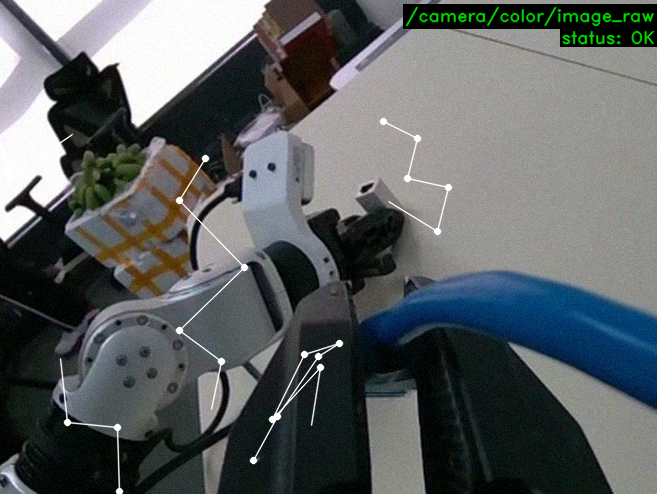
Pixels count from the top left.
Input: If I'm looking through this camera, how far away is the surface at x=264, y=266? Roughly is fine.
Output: 32 cm
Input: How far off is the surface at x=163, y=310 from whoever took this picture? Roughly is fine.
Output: 29 cm
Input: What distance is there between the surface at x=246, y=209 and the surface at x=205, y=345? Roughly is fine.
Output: 10 cm
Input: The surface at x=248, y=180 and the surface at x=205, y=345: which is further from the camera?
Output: the surface at x=248, y=180
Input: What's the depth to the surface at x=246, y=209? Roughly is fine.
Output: 36 cm
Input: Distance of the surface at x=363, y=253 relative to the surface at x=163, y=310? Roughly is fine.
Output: 15 cm
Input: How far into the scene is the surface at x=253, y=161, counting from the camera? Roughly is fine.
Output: 36 cm
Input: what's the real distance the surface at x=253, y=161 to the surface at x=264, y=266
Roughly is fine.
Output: 8 cm
